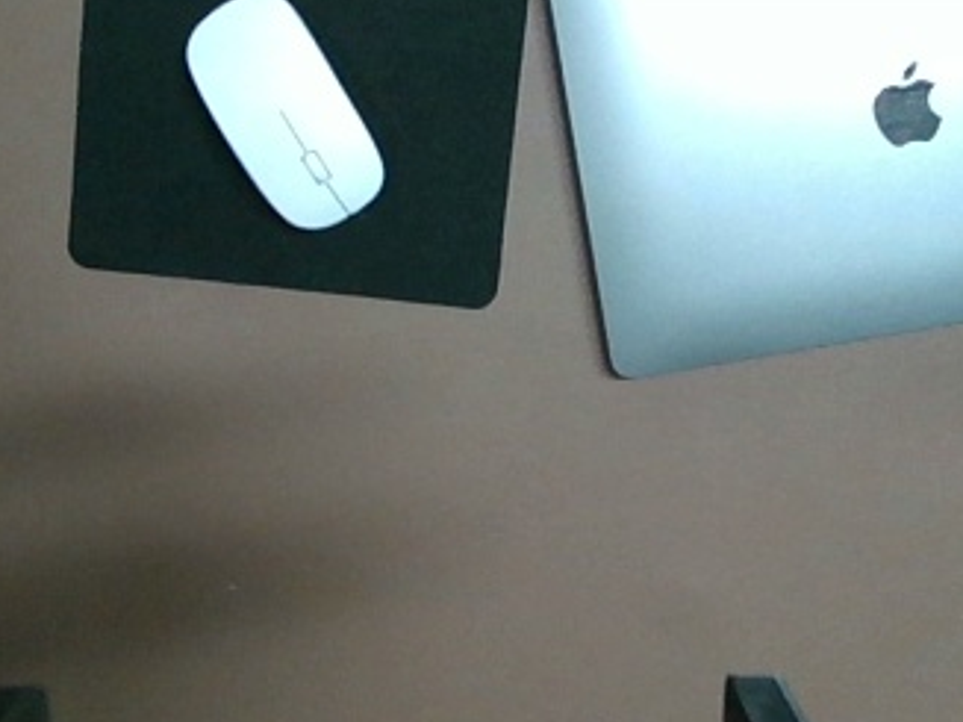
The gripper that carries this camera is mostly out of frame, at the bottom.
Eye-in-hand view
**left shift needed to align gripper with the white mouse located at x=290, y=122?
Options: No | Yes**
Yes

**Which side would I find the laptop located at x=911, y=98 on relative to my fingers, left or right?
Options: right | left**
right

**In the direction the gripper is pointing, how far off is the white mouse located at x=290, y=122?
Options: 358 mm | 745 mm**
358 mm

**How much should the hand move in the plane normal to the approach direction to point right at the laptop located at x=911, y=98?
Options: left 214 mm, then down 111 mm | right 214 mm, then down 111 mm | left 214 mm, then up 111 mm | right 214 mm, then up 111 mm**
right 214 mm, then up 111 mm

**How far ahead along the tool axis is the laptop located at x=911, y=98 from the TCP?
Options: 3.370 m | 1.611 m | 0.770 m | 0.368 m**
0.368 m

